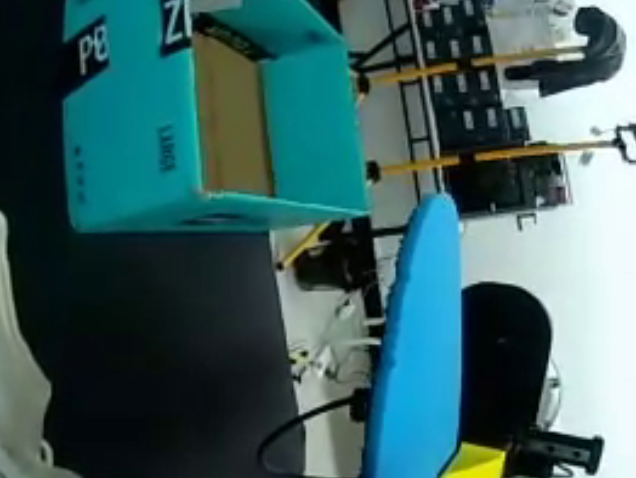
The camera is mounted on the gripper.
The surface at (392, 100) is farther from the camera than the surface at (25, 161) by 285 centimeters.
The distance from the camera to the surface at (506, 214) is 269 centimeters.
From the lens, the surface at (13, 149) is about 38 centimeters away.
